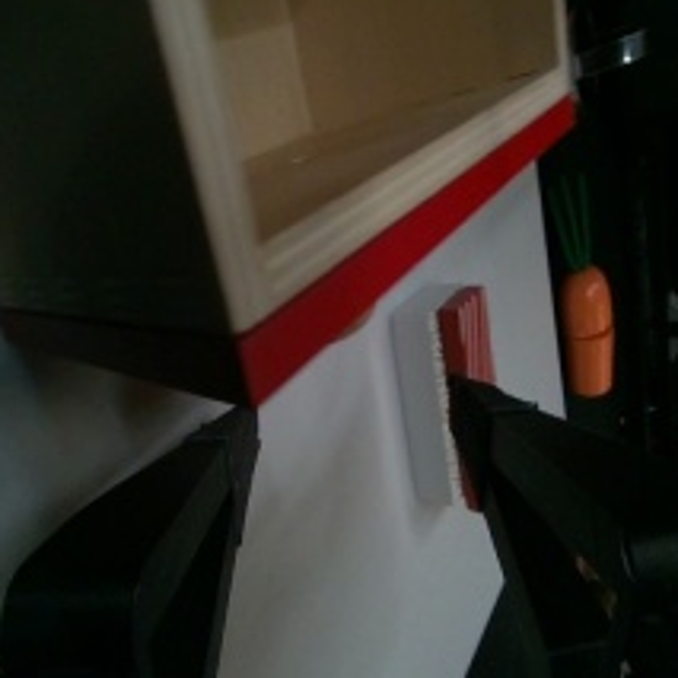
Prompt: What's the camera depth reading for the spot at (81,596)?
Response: 71 millimeters

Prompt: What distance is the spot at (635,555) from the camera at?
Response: 71 millimeters

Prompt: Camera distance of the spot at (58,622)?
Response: 70 millimeters

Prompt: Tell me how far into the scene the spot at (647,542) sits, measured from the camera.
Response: 72 millimeters

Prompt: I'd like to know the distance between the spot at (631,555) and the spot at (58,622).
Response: 82 millimeters

